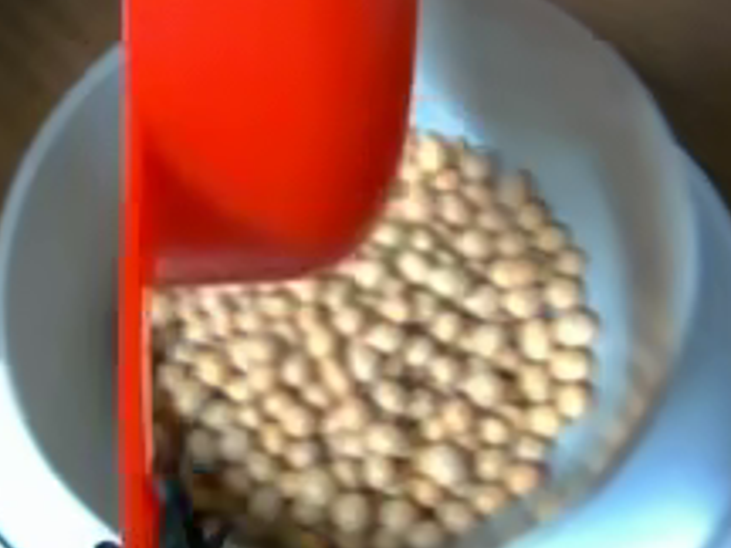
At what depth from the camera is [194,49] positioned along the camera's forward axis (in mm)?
100

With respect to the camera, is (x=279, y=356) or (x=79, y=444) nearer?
(x=79, y=444)

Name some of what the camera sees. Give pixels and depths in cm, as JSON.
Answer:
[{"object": "bowl", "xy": [648, 170], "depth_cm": 18.9}, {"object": "scoop", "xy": [265, 1], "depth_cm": 10.2}]

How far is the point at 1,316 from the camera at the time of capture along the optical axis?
0.192 m

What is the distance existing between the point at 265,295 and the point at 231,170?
121 mm

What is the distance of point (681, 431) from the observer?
8.50 inches

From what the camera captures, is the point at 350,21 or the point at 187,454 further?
the point at 187,454

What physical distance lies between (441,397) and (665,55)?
0.123 m

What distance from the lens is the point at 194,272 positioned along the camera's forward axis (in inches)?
4.43

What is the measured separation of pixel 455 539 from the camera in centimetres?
20.5

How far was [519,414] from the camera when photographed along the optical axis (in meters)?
0.212

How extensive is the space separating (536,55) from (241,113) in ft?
0.370

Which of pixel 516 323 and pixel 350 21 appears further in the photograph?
pixel 516 323

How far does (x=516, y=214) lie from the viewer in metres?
0.228

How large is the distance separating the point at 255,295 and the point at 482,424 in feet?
0.166

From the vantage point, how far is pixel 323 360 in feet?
0.710

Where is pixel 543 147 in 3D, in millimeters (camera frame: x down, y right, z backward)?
(-24, 32, -220)

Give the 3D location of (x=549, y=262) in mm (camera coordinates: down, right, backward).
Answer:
(-2, 34, -224)
